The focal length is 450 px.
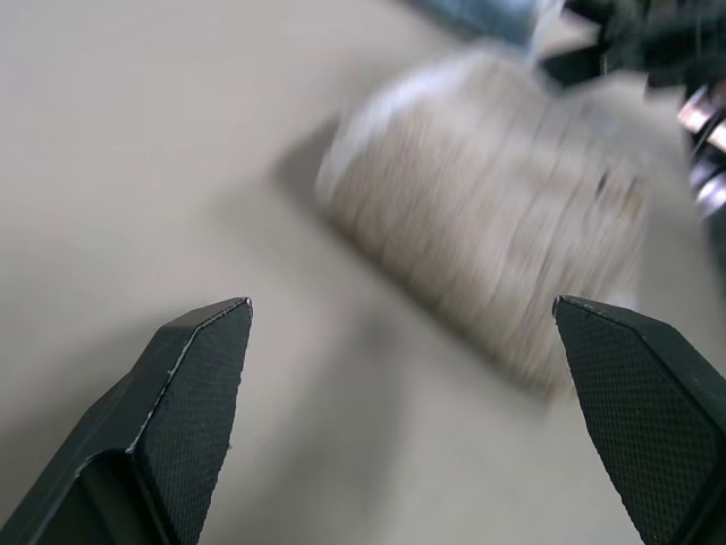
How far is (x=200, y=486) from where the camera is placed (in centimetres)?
7.0

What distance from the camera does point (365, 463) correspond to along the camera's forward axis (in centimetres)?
10.3

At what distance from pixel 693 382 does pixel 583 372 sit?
0.03 m

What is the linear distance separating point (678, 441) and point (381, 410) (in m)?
0.07

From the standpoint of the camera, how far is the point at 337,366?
11.6 cm

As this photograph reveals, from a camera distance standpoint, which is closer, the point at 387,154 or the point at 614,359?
the point at 614,359

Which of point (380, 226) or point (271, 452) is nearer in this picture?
point (271, 452)

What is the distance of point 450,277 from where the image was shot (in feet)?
0.45

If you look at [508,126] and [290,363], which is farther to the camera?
[508,126]

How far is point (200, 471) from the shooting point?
0.232 ft

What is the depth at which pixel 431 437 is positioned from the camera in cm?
11.4

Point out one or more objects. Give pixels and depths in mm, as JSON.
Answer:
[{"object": "towel", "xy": [500, 261], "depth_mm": 133}]

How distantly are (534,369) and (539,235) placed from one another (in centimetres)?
4.1

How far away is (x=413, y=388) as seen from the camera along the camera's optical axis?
0.12 m

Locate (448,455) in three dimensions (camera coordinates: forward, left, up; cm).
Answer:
(11.2, -2.2, -4.6)

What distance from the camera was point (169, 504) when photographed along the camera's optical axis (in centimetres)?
6.1

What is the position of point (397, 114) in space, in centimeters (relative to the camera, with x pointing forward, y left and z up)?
(13.7, -1.1, 4.9)

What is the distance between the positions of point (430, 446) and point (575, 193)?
9.8 cm
